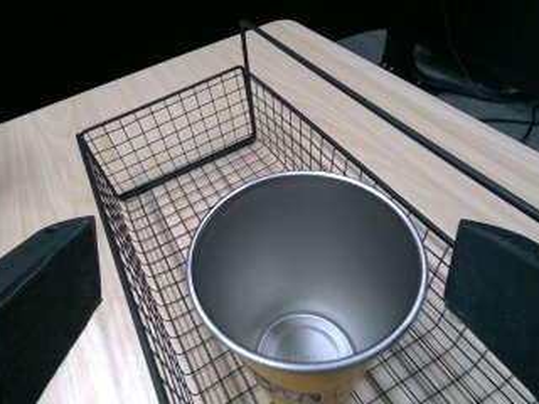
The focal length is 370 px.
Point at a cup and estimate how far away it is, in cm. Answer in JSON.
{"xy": [305, 261], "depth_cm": 20.3}
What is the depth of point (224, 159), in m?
0.351
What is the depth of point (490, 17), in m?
1.213
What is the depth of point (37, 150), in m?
0.409
